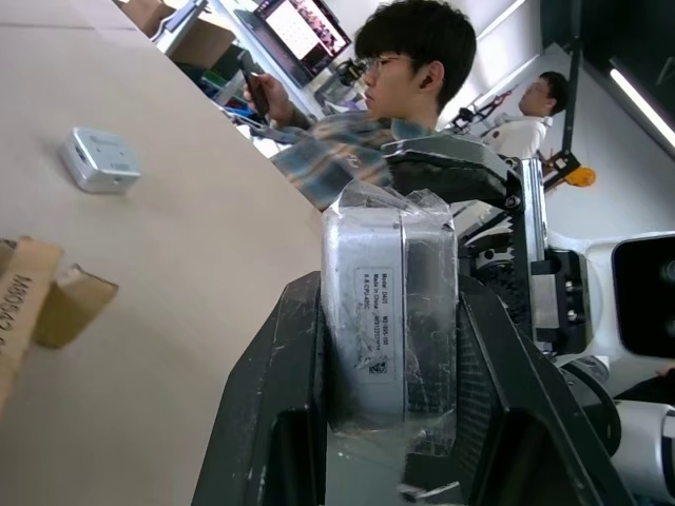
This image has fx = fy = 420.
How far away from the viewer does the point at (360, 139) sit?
Around 90.1 centimetres

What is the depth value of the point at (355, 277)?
Around 7.3 centimetres

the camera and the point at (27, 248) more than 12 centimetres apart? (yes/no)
Yes

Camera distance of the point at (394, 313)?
Around 7.2 centimetres

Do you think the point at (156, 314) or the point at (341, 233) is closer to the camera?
The point at (341, 233)

